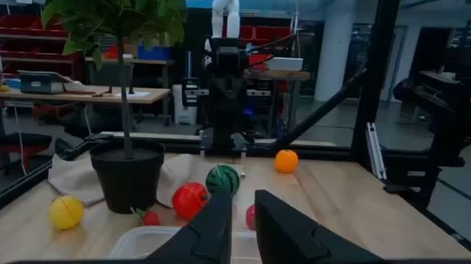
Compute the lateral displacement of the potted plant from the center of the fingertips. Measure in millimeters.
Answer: left 117 millimetres
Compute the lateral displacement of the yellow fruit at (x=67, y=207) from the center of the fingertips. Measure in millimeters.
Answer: left 228 millimetres
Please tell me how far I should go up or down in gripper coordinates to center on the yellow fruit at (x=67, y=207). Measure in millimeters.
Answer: down 154 millimetres
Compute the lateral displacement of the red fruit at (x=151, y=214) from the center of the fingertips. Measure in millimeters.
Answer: left 108 millimetres
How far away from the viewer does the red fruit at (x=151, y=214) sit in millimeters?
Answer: 421 millimetres
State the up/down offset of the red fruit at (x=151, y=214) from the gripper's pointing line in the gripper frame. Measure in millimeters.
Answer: down 169 millimetres
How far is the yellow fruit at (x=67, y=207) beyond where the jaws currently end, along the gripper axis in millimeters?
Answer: 264 millimetres
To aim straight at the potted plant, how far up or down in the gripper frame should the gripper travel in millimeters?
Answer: up 100 millimetres
